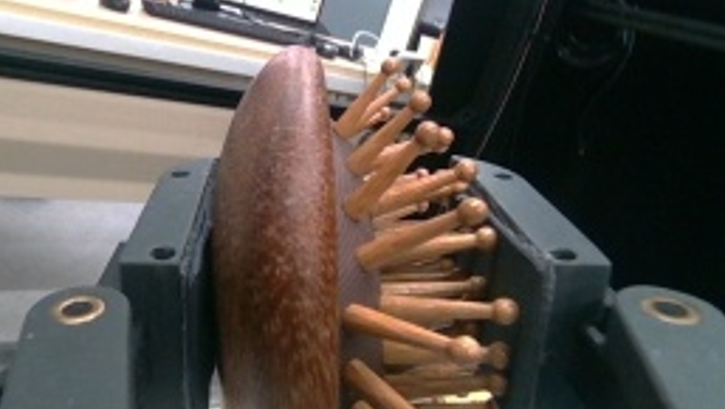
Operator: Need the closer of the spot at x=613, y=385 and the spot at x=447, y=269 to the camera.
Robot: the spot at x=613, y=385
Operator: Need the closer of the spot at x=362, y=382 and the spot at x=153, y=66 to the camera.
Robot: the spot at x=362, y=382
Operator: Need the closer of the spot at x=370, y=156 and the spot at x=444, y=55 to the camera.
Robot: the spot at x=370, y=156
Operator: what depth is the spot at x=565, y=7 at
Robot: 134.8 cm
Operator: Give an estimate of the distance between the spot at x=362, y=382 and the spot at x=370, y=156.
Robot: 4.2 cm
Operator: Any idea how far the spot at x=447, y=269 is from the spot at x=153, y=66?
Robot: 123.9 cm
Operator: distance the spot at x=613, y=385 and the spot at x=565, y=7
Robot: 140.0 cm
